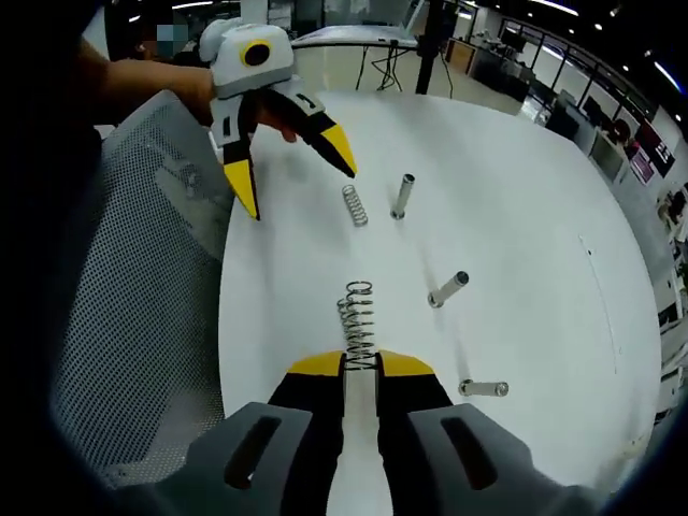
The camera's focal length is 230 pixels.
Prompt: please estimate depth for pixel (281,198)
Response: I'd say 26.2cm.

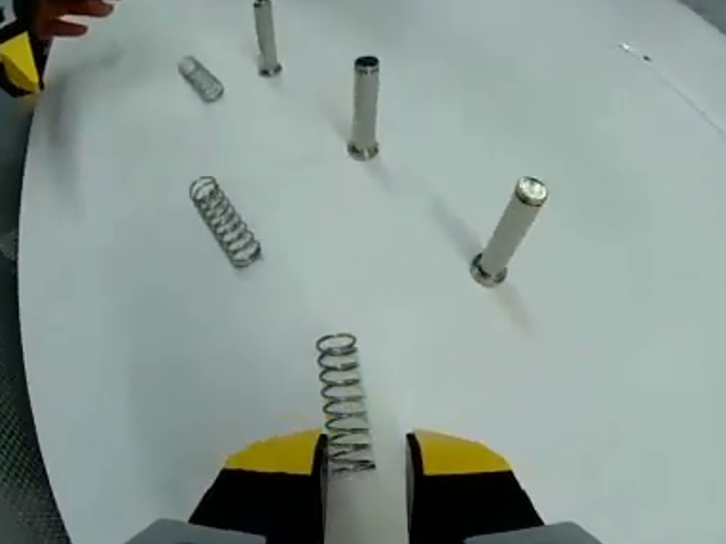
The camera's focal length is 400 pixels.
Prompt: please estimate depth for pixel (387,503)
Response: I'd say 12.3cm.

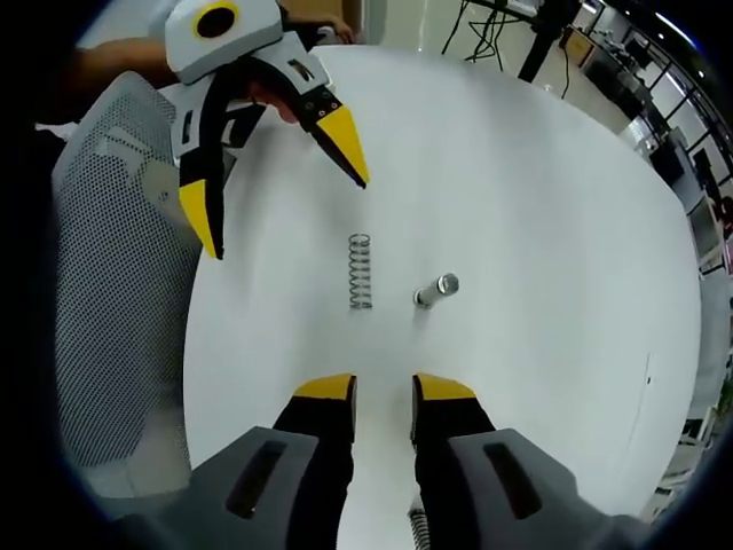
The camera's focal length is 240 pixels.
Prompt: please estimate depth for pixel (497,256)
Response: I'd say 18.1cm.

